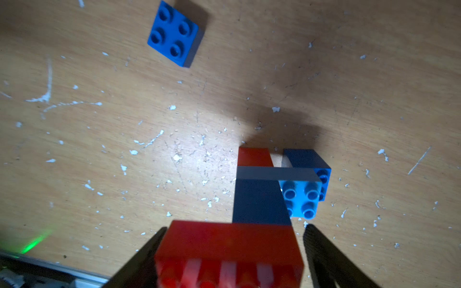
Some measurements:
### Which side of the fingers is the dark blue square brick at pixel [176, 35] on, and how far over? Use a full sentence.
Taken left-right from the claw, the dark blue square brick at pixel [176, 35] is located 0.045 m to the left.

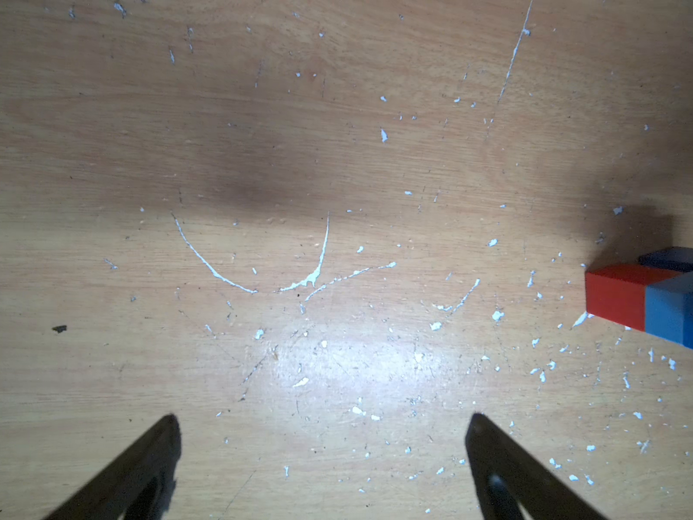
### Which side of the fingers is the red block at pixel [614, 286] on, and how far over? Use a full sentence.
Taken left-right from the claw, the red block at pixel [614, 286] is located 0.222 m to the right.

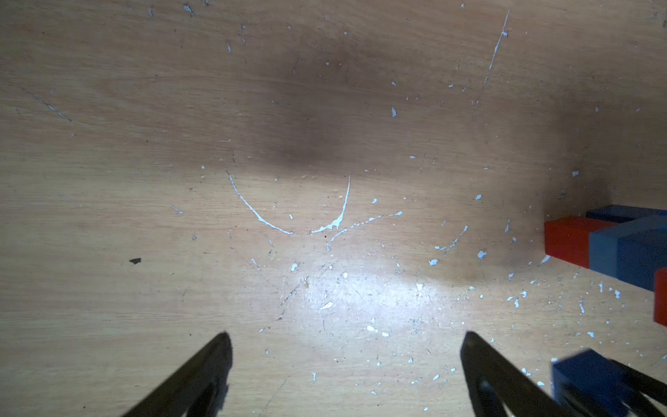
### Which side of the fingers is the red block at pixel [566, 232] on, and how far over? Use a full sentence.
Taken left-right from the claw, the red block at pixel [566, 232] is located 0.213 m to the right.

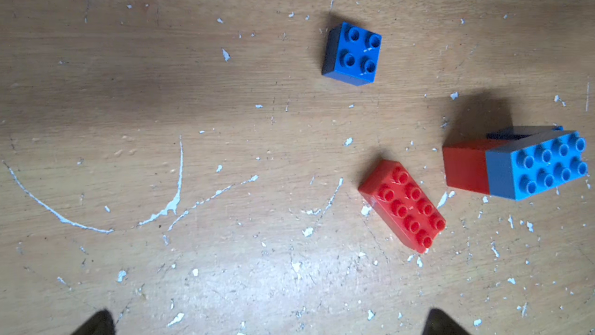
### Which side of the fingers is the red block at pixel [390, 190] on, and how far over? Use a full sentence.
Taken left-right from the claw, the red block at pixel [390, 190] is located 0.097 m to the right.

